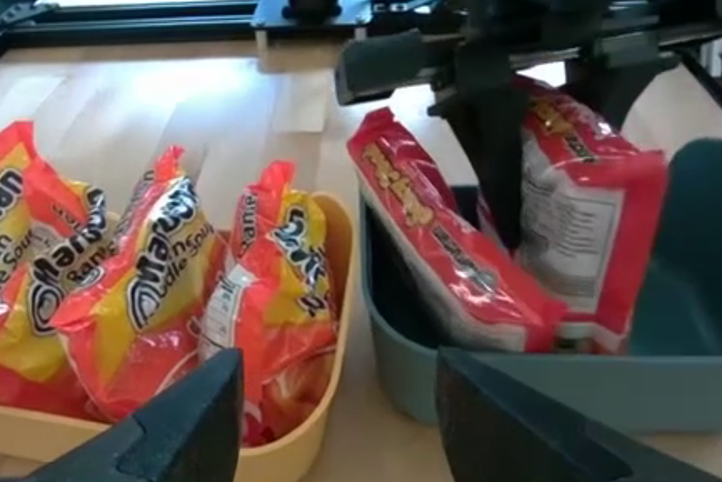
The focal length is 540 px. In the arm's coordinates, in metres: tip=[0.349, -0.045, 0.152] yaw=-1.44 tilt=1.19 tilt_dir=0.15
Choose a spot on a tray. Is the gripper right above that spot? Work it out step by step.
Tray: pixel (516, 389)
Going straight down, the gripper lands: below the image
Error right in the image ≈ 0.027 m
Error up in the image ≈ -0.018 m, after correcting for the viewing angle (in raw pixels, the point is above the landing spot)
Image right, in the arm's axes = (cos(yaw), sin(yaw)) = (cos(-1.44), sin(-1.44)) = (0.130, -0.991)
Image up, in the arm's axes = (-sin(yaw), cos(yaw)) = (0.991, 0.130)
Move = error right × image right + error up × image up = 0.027 × (0.130, -0.991) + (-0.018) × (0.991, 0.130) = (-0.014, -0.029) m
New position = tip + move = (0.349, -0.045) + (-0.014, -0.029) = (0.335, -0.074) m
Distance to move = √((-0.014)² + (-0.029)²) = 0.032 m
Lined up (within 0.02 m)? 0.032 ≥ 0.02, so no
